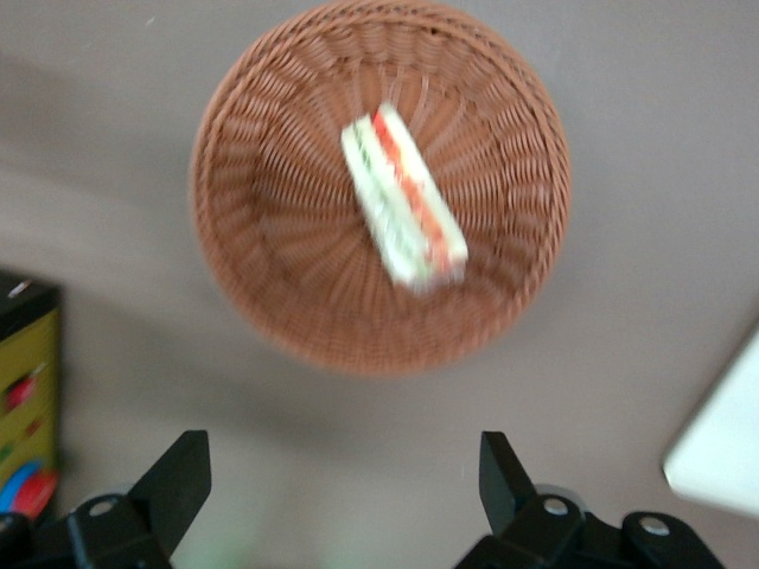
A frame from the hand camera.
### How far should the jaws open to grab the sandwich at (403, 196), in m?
Somewhere near 0.055 metres.

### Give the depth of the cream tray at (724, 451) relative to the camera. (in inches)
The camera is 19.9 inches from the cream tray at (724, 451).

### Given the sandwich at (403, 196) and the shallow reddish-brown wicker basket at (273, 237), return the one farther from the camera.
The shallow reddish-brown wicker basket is further.

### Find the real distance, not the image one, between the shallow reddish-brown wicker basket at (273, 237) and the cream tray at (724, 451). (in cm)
Looks like 53.2 centimetres.

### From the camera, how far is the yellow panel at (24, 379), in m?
It's 0.415 metres away.

